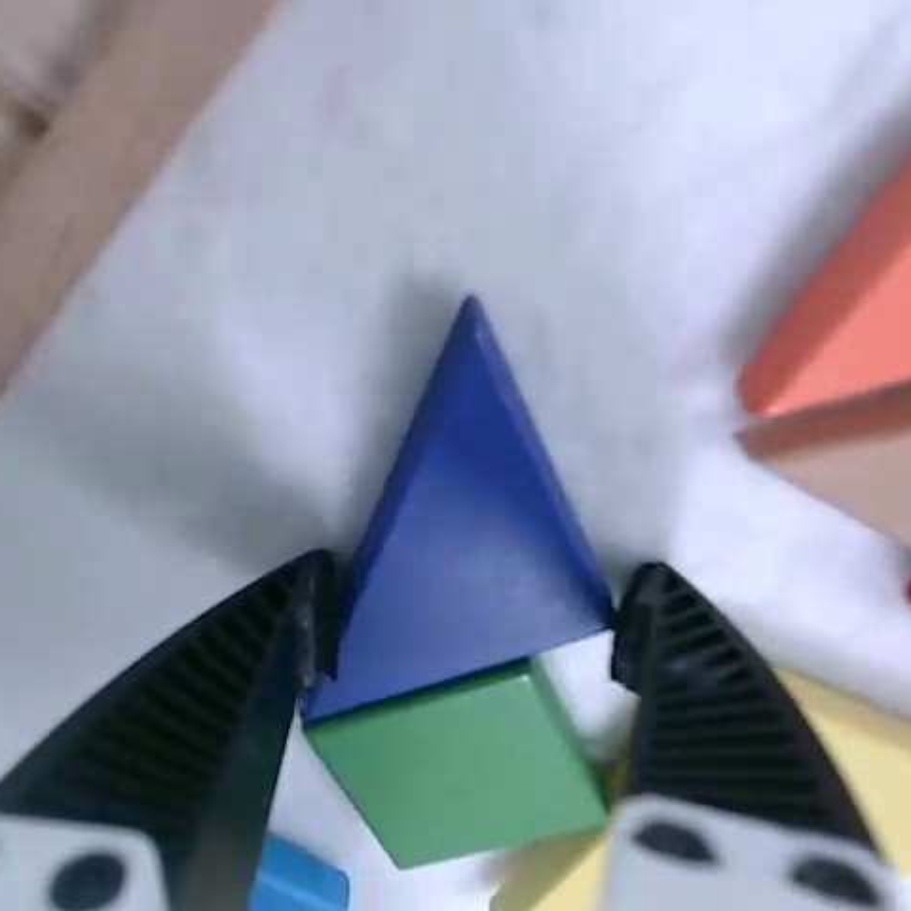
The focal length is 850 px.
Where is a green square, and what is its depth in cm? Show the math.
Location: (464, 767)
Edges: (355, 804), (575, 738)
Span in pixels = √((575 − 355)² + (804 − 738)²) = 230 px
Physical span ≈ 3.4 cm
Distance = focal length × physical span ÷ span in pixels = 850 × 3.4 ÷ 230 = 12.6 cm
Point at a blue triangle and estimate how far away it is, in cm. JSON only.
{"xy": [477, 577], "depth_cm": 10.7}
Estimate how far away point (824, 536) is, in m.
0.109
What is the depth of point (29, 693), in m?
0.129
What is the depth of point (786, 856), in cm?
7.3
